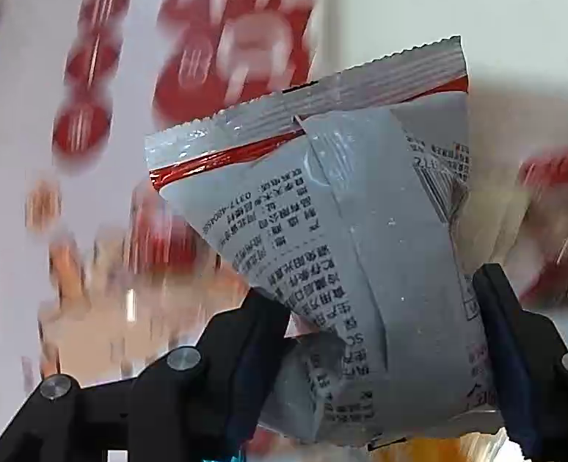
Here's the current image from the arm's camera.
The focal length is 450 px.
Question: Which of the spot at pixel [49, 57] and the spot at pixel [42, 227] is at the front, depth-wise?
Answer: In this photo, of the spot at pixel [49, 57] and the spot at pixel [42, 227], the one closer to the camera is the spot at pixel [42, 227].

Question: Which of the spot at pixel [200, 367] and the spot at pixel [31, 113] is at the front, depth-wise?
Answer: In this photo, of the spot at pixel [200, 367] and the spot at pixel [31, 113], the one closer to the camera is the spot at pixel [200, 367].

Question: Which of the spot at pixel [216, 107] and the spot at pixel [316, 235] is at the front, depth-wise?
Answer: In this photo, of the spot at pixel [216, 107] and the spot at pixel [316, 235], the one closer to the camera is the spot at pixel [316, 235].

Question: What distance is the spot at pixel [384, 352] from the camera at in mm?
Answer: The spot at pixel [384, 352] sits 87 mm from the camera.

